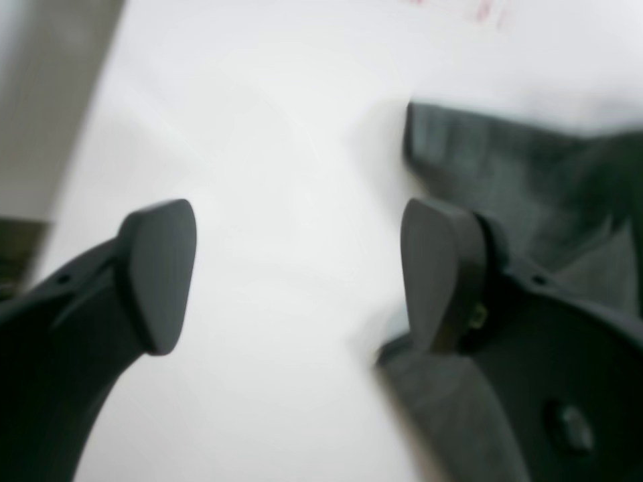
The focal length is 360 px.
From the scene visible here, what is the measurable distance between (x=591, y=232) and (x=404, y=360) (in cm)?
11.4

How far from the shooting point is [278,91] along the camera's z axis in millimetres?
220

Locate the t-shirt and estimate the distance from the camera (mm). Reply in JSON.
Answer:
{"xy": [576, 181], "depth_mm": 192}

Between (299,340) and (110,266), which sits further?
(299,340)

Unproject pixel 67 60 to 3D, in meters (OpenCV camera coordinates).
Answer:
(-0.167, -0.119, 0.233)

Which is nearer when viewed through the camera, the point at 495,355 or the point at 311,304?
the point at 495,355

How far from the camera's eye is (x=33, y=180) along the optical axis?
22.8 cm

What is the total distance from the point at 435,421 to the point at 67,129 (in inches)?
11.09

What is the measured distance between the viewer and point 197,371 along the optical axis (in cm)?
20.7

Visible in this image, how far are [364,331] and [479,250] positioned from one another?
135 mm

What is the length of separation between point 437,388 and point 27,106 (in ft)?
1.02

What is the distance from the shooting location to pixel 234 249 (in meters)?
0.21

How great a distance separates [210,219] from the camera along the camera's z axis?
0.21m

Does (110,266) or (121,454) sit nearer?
(110,266)

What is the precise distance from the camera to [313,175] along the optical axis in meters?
0.21

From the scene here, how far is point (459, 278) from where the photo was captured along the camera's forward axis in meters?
0.07

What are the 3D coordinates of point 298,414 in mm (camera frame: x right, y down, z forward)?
(-13, 97, 201)

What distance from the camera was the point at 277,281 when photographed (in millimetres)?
209
